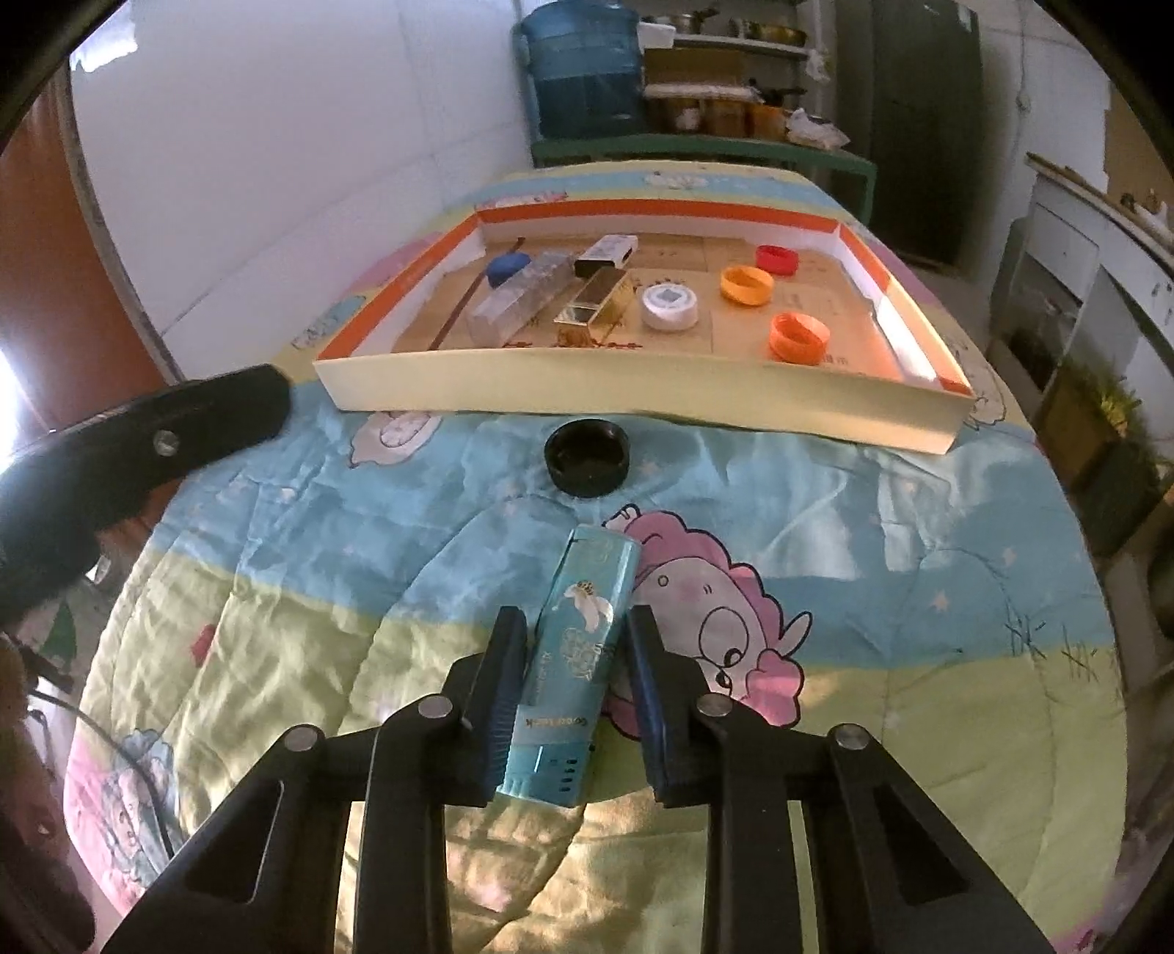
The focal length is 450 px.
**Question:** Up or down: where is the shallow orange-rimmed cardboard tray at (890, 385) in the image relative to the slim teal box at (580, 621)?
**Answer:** up

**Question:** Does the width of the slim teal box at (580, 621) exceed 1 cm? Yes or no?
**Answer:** yes

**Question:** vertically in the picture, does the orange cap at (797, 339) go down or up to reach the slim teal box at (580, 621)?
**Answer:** down

